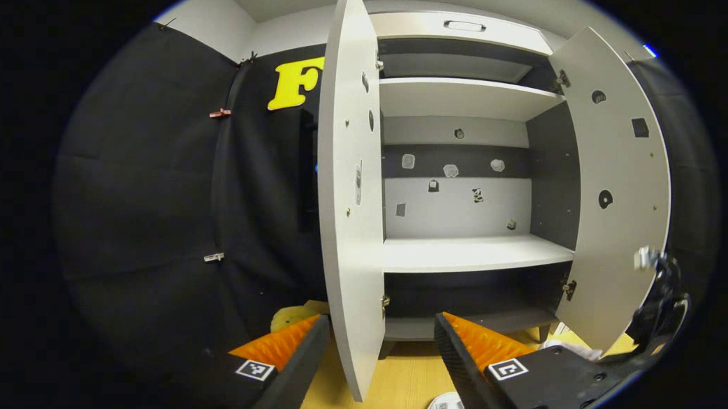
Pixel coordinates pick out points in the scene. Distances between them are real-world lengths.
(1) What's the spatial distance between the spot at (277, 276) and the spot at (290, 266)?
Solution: Roughly 84 mm.
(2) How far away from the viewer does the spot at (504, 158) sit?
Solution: Maybe 615 mm.
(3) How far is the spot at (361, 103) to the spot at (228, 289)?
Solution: Roughly 1022 mm in a straight line.
